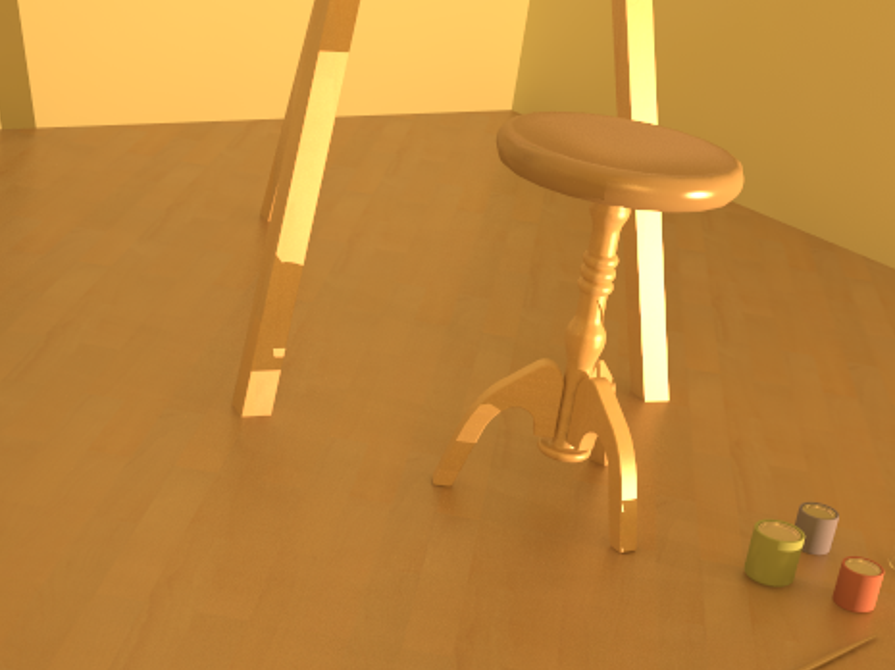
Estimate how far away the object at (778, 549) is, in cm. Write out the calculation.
Endpoints: (782, 521), (766, 586)
Real size ≈ 9.5 cm
Size in pixels = √((782 − 766)² + (586 − 521)²) = 67 px
Focal length ≈ 1710 px
Distance = focal length × real size ÷ size in pixels = 1710 × 9.5 ÷ 67 = 242.5 cm
